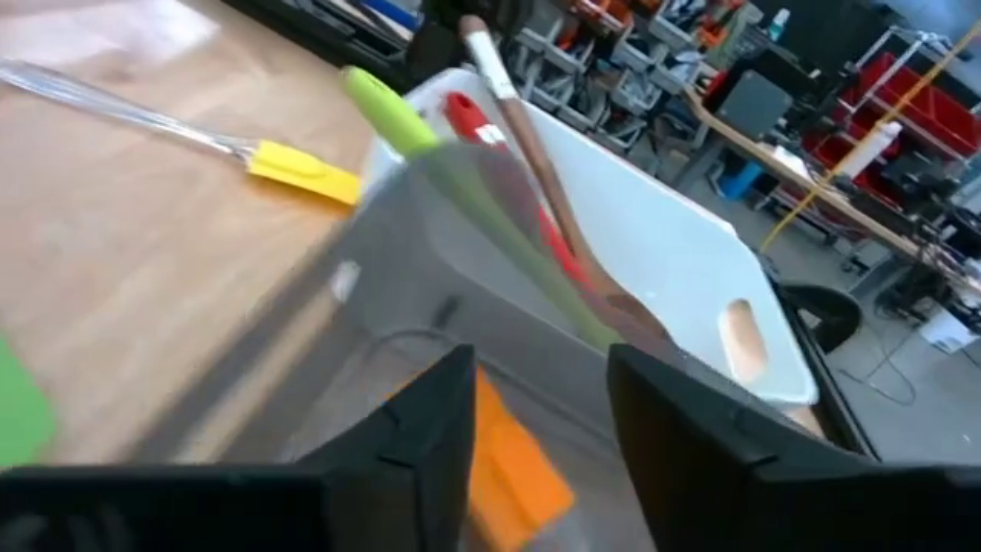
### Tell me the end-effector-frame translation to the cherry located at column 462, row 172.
I can't answer that: there isn't a cherry in the photo.

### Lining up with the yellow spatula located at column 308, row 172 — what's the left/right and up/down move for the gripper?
Move 10.7 cm to the left and 1.6 cm up to align with the yellow spatula located at column 308, row 172.

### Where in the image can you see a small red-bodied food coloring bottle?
I can't spot any small red-bodied food coloring bottle.

